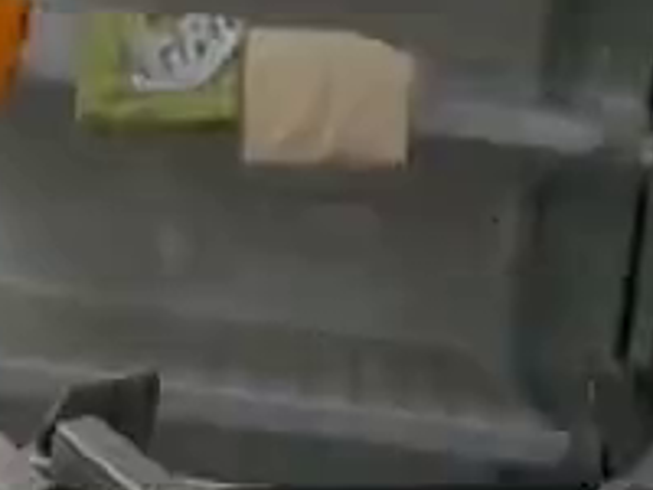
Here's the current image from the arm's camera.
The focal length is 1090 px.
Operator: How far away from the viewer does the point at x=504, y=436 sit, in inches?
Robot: 49.3
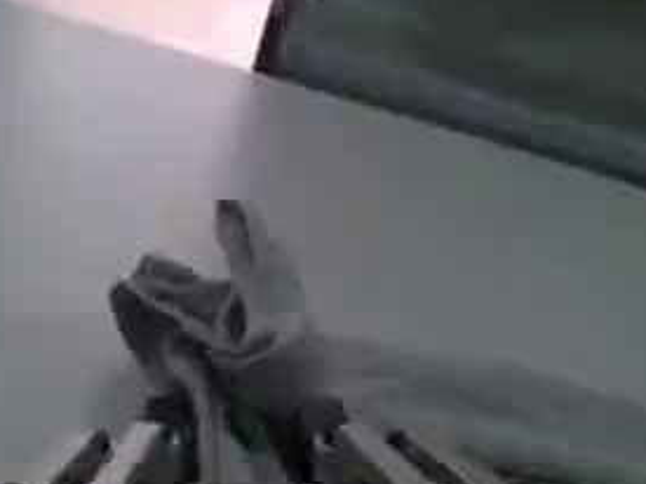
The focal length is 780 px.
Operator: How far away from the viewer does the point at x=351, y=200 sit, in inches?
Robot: 16.5
